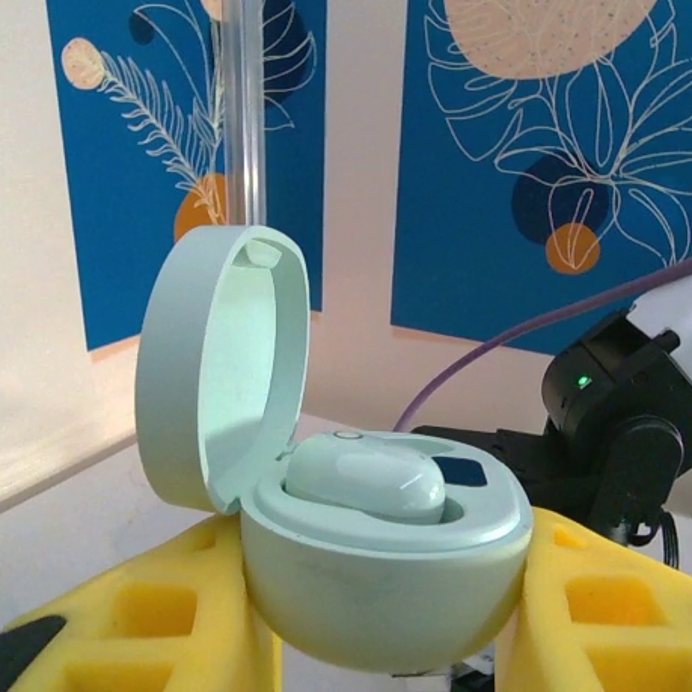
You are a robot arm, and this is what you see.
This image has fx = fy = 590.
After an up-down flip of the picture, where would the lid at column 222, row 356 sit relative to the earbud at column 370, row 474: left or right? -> Left.
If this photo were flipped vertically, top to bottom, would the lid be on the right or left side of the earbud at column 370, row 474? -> Left.
